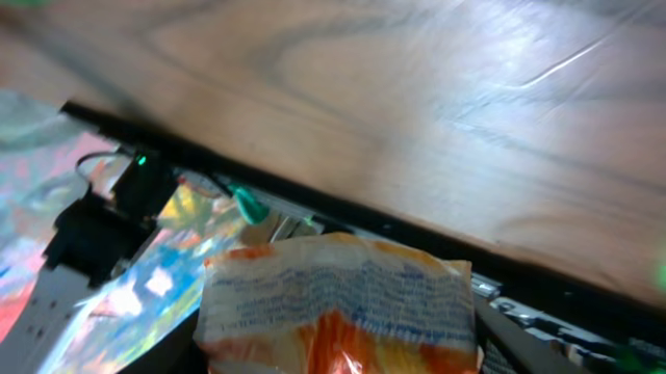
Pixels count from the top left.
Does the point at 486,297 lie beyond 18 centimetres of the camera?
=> no
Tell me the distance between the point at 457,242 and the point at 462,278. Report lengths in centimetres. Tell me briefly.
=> 20.6 centimetres
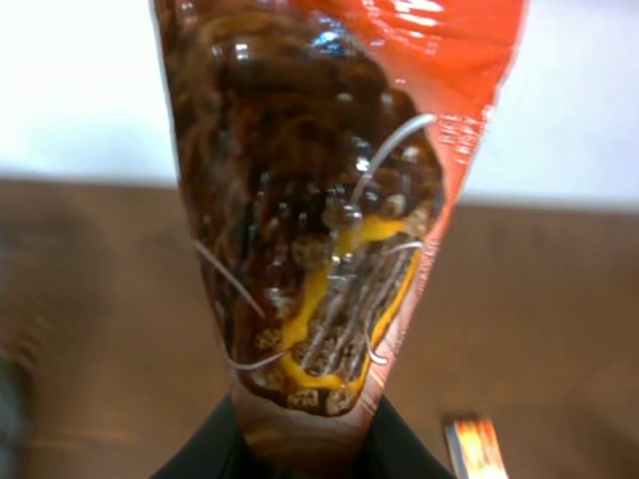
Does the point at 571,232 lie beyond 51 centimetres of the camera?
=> yes
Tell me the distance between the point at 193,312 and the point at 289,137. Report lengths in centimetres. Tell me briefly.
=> 50.8 centimetres
